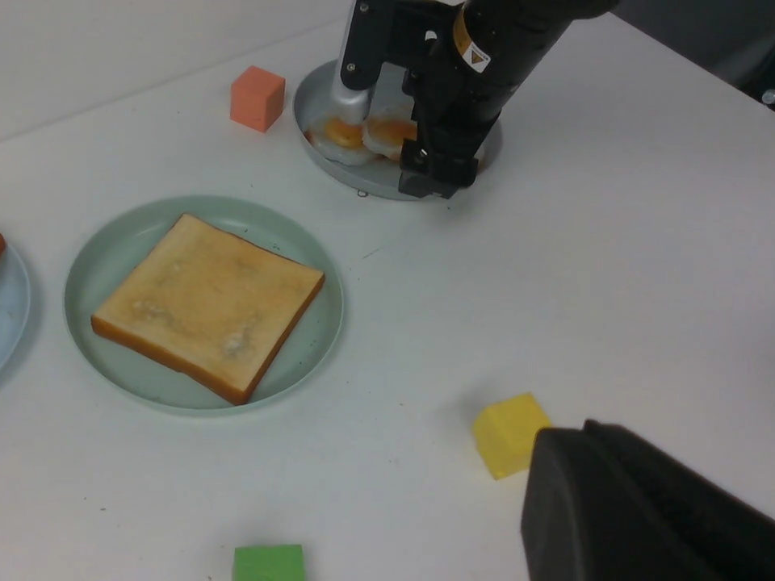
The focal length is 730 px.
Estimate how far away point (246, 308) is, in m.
0.487
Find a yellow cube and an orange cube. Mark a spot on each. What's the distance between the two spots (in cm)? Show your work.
Yellow cube: pixel (507, 432), depth ≈ 43.3 cm
Orange cube: pixel (257, 97), depth ≈ 60.9 cm
Gap across the image ≈ 29.4 cm
Depth gap = 60.9 - 43.3 = 17.6 cm
Straight-line distance = sqrt(gap across the image^2 + depth gap^2) = sqrt(29.4^2 + 17.6^2) = 34.3 cm
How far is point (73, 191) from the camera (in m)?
0.568
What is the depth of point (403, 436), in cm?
46.5
